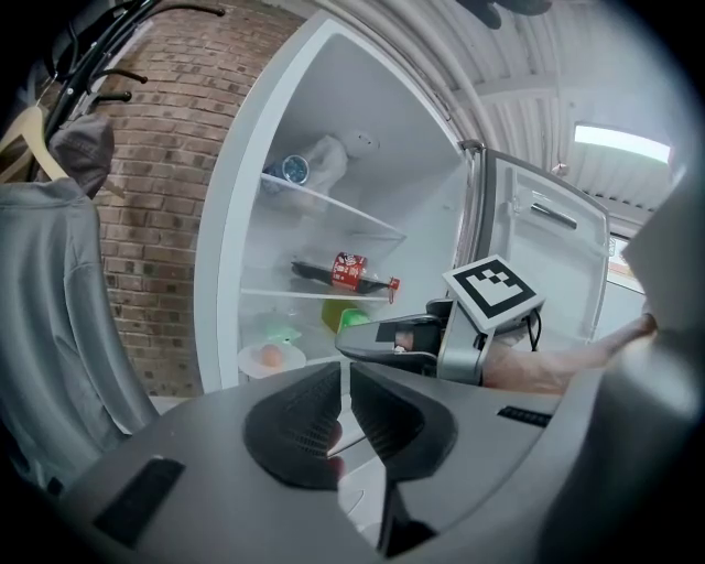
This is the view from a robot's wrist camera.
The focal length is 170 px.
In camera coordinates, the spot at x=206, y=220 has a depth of 10.5 cm.
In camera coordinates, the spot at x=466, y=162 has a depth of 33.4 cm.
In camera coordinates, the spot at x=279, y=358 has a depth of 32.6 cm.
